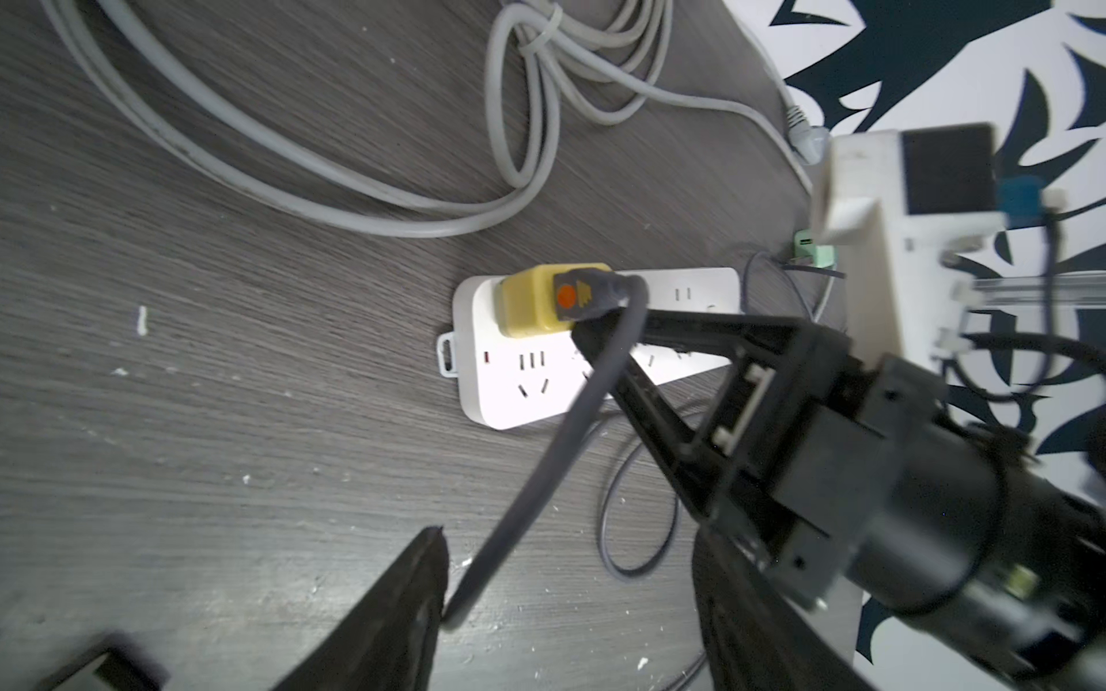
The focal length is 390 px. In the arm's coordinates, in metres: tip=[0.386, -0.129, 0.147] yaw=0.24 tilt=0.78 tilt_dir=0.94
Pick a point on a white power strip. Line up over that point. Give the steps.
White power strip: at (520, 378)
Spot straight below the gripper: (414, 441)
Offset right in the picture ~ 0.043 m
Offset up in the picture ~ 0.029 m
Picture right, in the arm's axes = (cos(yaw), sin(yaw)) = (cos(0.24), sin(0.24)) = (0.971, 0.238)
Picture up, in the arm's axes = (-sin(yaw), cos(yaw)) = (-0.238, 0.971)
Move = offset right * picture right + offset up * picture up = 0.043 * (0.971, 0.238) + 0.029 * (-0.238, 0.971) = (0.035, 0.038) m
Target = tip + move = (0.386, -0.129) + (0.035, 0.038) = (0.421, -0.091) m
Distance to move = sqrt(0.035**2 + 0.038**2) = 0.052 m
Lined up to begin with (within 0.02 m)? 0.052 >= 0.02, so no
